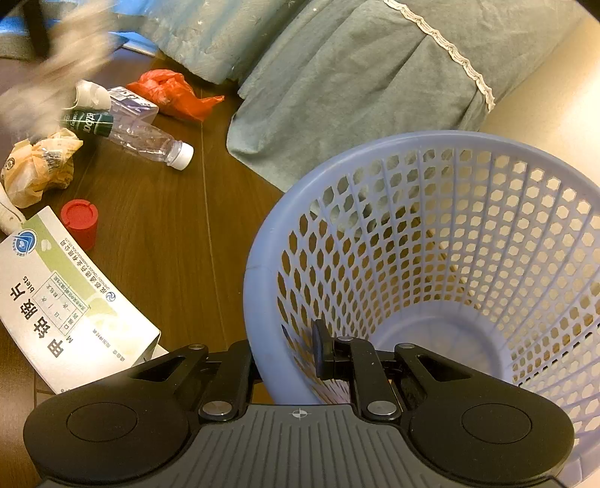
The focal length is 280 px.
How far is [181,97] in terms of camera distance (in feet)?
1.190

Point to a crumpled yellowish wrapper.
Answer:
(38, 169)

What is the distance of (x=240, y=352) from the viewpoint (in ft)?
0.276

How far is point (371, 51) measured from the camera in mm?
323

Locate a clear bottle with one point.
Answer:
(150, 141)

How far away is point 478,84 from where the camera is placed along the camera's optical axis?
0.293m

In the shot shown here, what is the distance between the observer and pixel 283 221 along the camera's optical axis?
0.374 feet

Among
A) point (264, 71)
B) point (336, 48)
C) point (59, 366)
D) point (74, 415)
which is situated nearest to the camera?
point (74, 415)

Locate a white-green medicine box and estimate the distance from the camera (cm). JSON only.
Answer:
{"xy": [71, 300], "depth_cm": 12.5}

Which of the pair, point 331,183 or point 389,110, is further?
point 389,110

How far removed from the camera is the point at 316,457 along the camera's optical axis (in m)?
0.040

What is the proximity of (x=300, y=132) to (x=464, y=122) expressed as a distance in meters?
0.281

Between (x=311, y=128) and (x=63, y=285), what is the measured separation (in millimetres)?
411

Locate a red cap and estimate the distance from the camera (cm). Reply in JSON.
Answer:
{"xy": [80, 222], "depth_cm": 16.5}

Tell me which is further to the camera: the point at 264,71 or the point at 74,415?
the point at 264,71

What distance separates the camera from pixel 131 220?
23.1cm

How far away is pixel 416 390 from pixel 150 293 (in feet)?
0.651

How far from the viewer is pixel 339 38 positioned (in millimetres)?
320

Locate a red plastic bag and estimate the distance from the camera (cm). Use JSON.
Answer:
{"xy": [173, 94], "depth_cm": 35.5}

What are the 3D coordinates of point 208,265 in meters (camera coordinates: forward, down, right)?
(0.261, 0.010, -0.070)

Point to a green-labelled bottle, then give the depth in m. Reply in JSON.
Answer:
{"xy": [90, 120], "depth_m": 0.188}

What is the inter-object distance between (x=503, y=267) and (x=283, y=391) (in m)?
0.194

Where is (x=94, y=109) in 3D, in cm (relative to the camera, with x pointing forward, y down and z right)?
(19.5, -14.3, -18.3)
